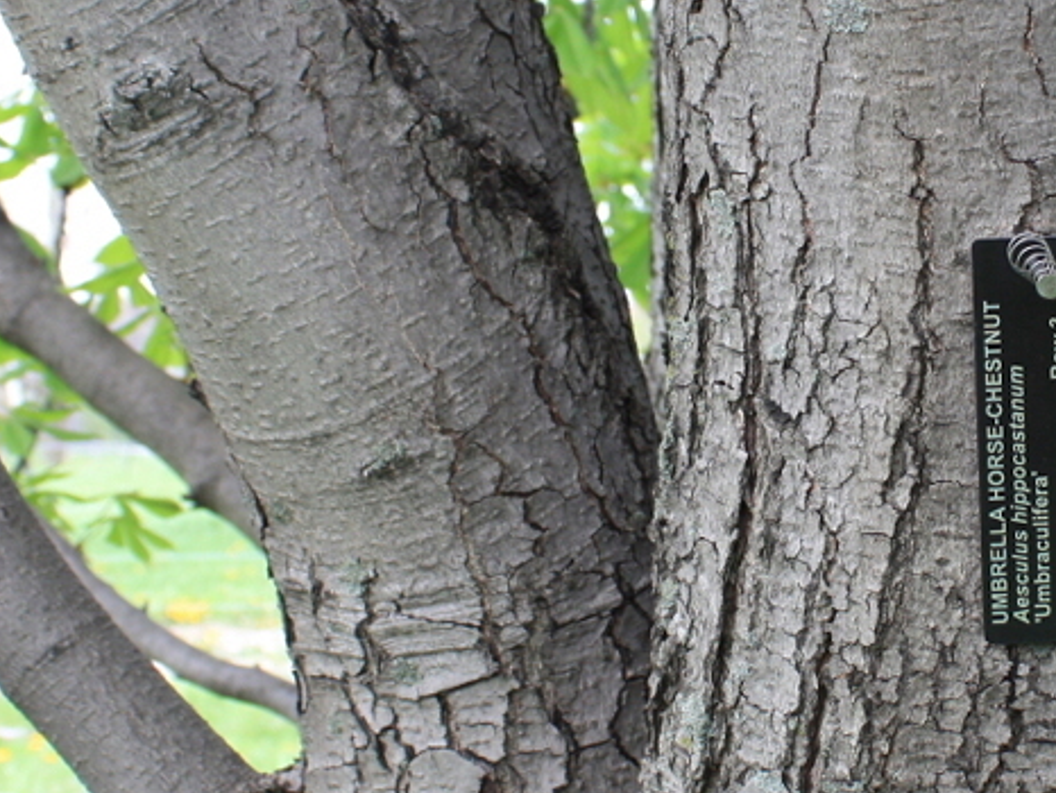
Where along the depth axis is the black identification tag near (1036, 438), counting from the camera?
58.1 centimetres or so.
